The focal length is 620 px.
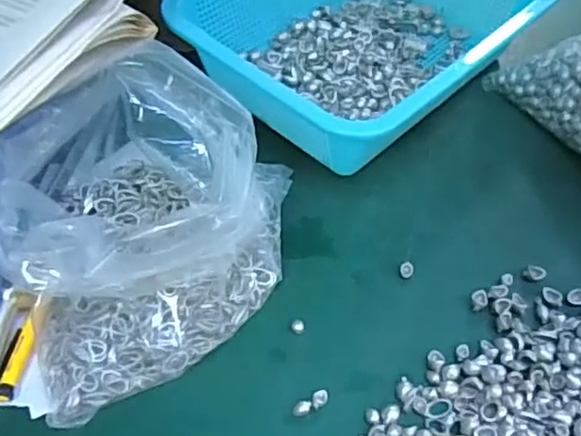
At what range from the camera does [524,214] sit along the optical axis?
0.429m

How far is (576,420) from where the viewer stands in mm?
323

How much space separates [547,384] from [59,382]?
0.265m

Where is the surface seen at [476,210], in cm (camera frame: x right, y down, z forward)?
(13.0, -0.5, 42.6)

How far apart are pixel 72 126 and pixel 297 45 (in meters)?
0.204

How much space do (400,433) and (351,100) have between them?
0.832ft

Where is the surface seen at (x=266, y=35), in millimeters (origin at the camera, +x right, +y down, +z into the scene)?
(-18, -146, 514)

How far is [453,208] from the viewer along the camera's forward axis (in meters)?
0.425

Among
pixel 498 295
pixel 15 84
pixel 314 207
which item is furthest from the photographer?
pixel 314 207

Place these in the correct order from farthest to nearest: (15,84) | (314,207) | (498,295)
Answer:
(314,207) > (498,295) > (15,84)

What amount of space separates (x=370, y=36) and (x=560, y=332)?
28.9 cm

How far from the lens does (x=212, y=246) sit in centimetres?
32.7

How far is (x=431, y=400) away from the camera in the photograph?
33.3 centimetres

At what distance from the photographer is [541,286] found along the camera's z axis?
1.255 feet

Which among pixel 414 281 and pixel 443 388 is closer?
pixel 443 388

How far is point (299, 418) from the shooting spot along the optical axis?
33.3 centimetres

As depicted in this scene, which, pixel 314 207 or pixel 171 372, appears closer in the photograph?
pixel 171 372

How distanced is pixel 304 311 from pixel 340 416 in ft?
0.223

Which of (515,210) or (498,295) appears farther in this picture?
(515,210)

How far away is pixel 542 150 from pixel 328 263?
0.661ft

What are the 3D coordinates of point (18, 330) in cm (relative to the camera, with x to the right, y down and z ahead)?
(-14.8, 6.2, 35.5)

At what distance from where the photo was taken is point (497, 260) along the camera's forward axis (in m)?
0.397

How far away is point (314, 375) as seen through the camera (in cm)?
34.9
